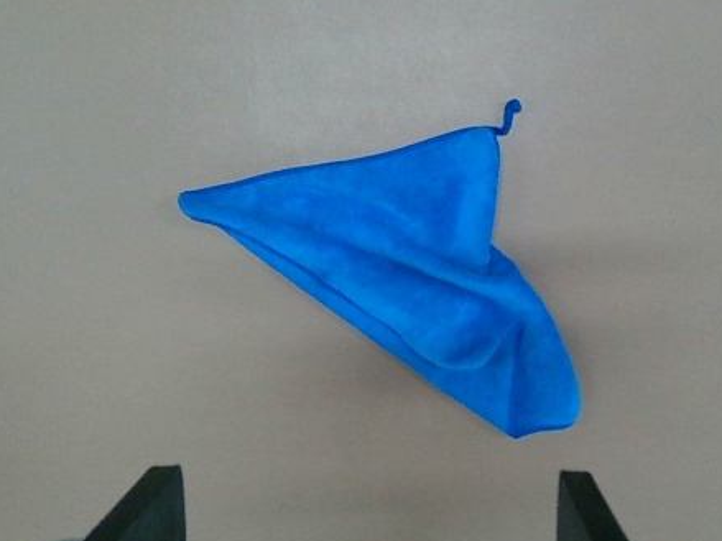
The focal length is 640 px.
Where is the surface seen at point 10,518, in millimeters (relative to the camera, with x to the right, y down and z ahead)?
(-316, 225, 609)

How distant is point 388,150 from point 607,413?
29.6cm

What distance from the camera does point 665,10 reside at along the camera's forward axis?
1.570ft

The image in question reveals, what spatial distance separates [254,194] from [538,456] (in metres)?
0.334

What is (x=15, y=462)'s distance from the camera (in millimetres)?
599

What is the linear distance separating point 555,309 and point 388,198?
0.170m

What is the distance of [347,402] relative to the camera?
1.844 feet

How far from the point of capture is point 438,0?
0.494m

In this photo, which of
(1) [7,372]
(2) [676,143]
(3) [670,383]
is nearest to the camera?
(2) [676,143]

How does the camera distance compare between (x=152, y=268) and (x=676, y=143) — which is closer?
(x=676, y=143)

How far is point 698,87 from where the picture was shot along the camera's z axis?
48.7cm

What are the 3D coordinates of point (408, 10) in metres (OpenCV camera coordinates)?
(0.038, -0.207, 0.498)

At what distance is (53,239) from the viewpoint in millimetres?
559

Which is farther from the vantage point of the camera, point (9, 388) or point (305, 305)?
point (9, 388)

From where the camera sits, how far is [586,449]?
0.549 meters

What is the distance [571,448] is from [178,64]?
0.464m

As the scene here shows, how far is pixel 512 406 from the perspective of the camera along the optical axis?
0.544m

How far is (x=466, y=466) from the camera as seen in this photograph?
56.3cm

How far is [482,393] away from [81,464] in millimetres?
363

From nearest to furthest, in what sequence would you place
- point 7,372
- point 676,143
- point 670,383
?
point 676,143 → point 670,383 → point 7,372

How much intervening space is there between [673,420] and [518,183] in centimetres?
25.0

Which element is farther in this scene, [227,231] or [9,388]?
[9,388]

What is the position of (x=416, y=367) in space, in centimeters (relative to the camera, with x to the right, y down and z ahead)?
(4.8, 8.3, 54.6)
